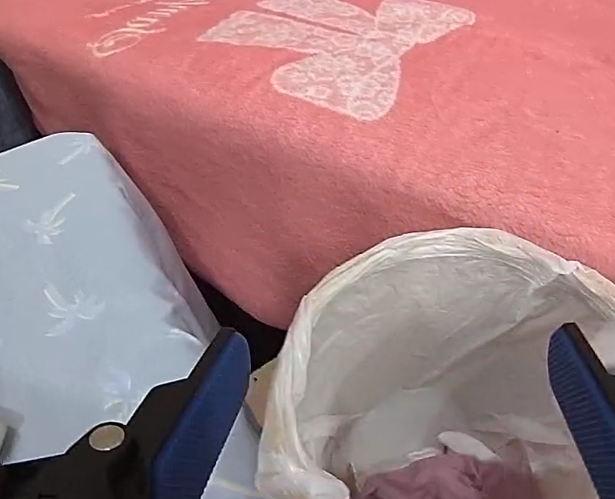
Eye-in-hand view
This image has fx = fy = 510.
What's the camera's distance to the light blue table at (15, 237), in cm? That's 35.2 cm.
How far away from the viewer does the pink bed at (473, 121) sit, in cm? That's 38.5 cm.
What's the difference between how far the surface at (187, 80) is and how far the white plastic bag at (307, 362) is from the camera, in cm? Looks like 14.3 cm.
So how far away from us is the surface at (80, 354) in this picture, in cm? Depth: 29.0 cm.
